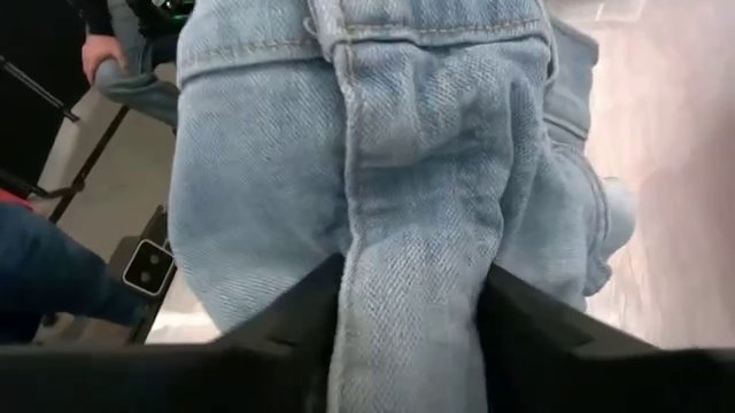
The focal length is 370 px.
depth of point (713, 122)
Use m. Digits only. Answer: 0.343
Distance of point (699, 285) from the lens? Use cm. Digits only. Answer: 27.5
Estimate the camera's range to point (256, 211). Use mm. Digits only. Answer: 96
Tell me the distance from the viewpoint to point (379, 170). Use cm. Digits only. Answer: 8.6
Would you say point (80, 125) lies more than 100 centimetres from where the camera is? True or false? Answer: true
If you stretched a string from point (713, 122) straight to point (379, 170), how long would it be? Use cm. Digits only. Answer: 41.6
